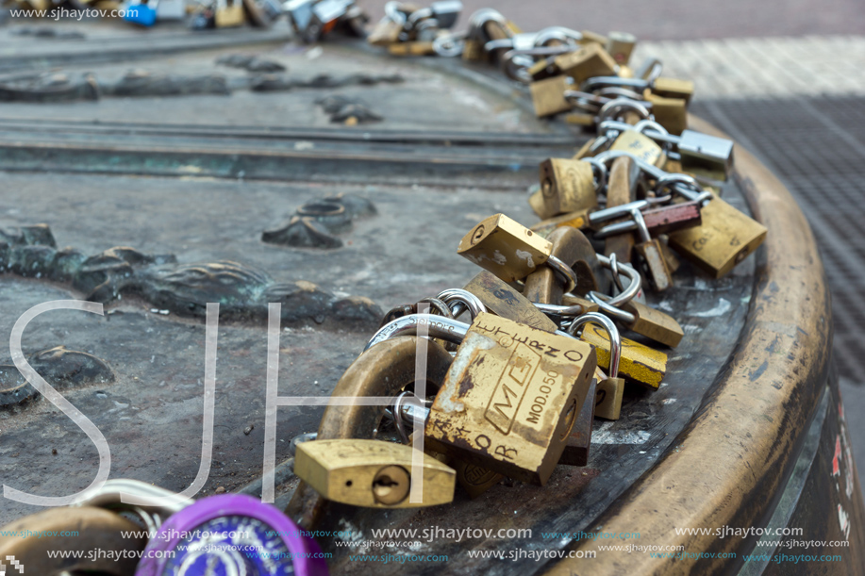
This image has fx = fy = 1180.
Operator: Please work out how wide the brass padlock at pixel (x=511, y=399) is.
Robot: around 4.9 cm
Operator: Report the point-to-point distance between the brass padlock at pixel (x=511, y=399) and the padlock shackle at pixel (x=417, y=320).
Robot: around 4.7 cm
Operator: Estimate the distance between the camera and the brass padlock at pixel (x=511, y=399).
Robot: around 36.3 cm
